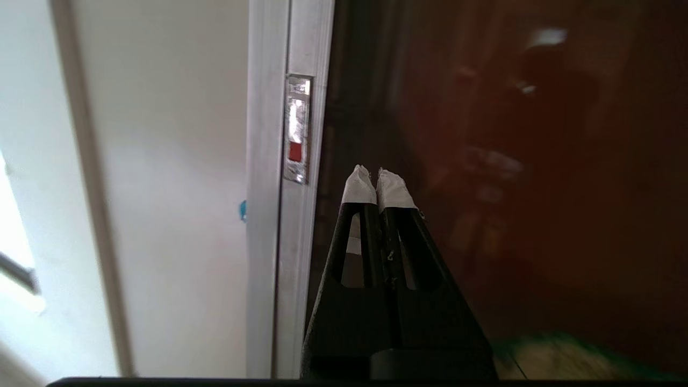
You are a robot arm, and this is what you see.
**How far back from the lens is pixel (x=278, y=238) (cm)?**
30.7 cm.

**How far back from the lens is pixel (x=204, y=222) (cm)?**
67.4 cm.

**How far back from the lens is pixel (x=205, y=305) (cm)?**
76.7 cm.

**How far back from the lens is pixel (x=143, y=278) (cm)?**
84.6 cm.

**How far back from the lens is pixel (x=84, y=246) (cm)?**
87.3 cm.

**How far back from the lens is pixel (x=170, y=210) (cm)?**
71.0 cm.

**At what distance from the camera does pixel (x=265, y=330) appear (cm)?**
36.7 cm.

